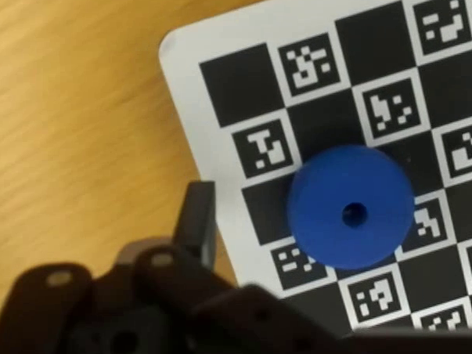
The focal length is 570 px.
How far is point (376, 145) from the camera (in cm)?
17.3
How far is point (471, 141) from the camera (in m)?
0.175
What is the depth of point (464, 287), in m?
0.189
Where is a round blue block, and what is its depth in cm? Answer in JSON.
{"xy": [349, 207], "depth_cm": 17.5}
